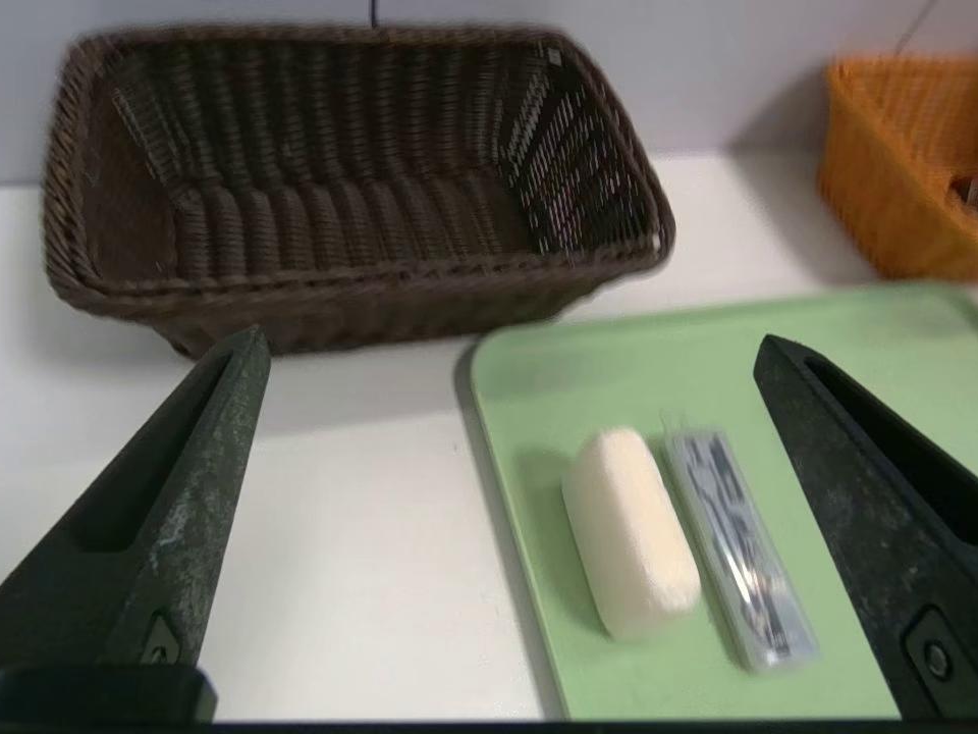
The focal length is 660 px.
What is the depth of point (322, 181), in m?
0.445
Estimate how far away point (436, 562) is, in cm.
32.3
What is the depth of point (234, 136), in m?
0.408
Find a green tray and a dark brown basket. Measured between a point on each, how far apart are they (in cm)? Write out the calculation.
Green tray: at (567, 378), depth ~ 39.3 cm
Dark brown basket: at (350, 187), depth ~ 44.7 cm
Offset across the image ~ 19.0 cm
Depth offset = 44.7 - 39.3 = 5.4 cm
Straight-line distance = sqrt(offset across the image**2 + depth offset**2) = sqrt(19.0**2 + 5.4**2) = 19.8 cm
